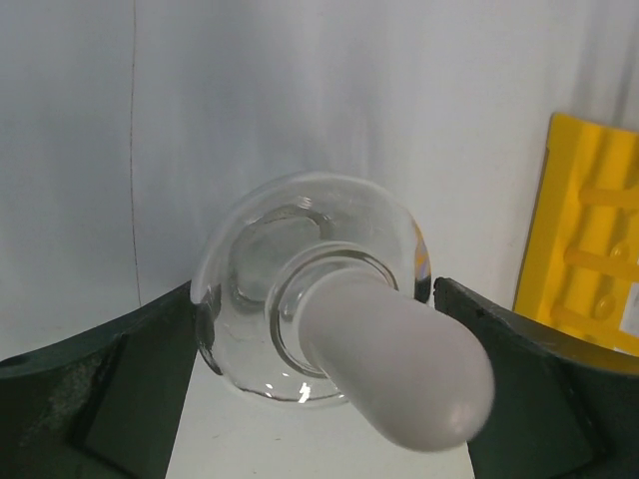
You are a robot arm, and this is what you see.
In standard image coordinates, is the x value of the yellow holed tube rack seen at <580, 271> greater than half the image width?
Yes.
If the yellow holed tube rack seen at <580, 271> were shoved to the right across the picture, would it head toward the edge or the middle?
The edge.
